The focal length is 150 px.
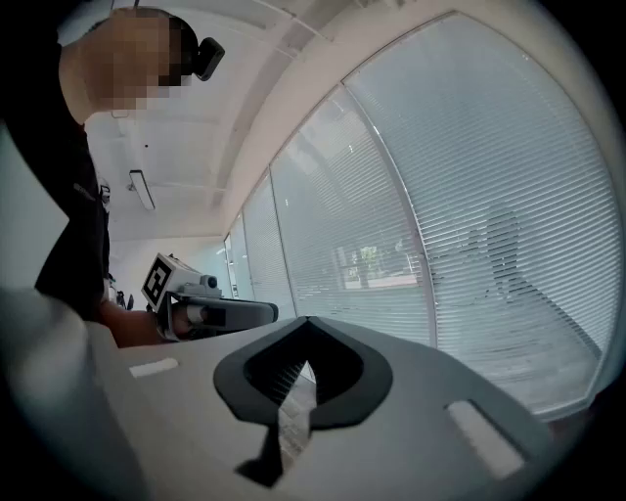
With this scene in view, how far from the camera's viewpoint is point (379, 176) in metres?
0.675

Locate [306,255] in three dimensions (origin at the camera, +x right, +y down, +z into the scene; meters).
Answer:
(-0.043, 0.062, 1.117)

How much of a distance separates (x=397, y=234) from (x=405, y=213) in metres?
0.101

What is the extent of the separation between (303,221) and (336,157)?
512 mm

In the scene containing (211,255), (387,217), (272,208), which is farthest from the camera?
(211,255)

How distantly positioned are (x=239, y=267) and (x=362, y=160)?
7.788 feet

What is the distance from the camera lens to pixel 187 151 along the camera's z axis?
1837mm

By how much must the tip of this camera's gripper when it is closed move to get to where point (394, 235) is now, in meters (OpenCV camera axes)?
(0.397, -0.112, 0.541)

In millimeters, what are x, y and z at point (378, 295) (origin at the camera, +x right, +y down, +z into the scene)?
(346, 250, 723)

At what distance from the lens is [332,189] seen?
2.951ft

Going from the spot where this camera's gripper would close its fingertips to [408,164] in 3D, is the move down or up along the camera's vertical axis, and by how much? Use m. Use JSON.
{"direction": "up", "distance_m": 0.434}

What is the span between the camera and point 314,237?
104.0cm

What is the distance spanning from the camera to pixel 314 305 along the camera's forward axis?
108.4 centimetres

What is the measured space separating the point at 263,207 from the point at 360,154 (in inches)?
46.62

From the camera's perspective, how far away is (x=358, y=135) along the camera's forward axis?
72.3 centimetres

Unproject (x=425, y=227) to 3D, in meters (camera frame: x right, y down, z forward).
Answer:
(0.479, -0.085, 0.531)

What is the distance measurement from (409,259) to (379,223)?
23.0cm

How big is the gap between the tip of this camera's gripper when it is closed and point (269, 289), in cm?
161.5

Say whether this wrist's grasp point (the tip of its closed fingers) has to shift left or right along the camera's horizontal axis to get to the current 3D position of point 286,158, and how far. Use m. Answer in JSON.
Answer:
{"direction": "left", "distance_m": 0.238}

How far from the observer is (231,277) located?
319.3cm

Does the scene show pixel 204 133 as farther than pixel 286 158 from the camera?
Yes

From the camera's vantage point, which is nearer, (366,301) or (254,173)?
(366,301)

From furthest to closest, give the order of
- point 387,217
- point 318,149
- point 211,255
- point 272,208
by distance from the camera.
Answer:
point 211,255 → point 272,208 → point 318,149 → point 387,217

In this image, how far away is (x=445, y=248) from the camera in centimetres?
47.3

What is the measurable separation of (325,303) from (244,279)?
1688 mm

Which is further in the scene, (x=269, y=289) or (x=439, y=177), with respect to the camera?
(x=269, y=289)

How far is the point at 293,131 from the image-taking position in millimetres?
1142
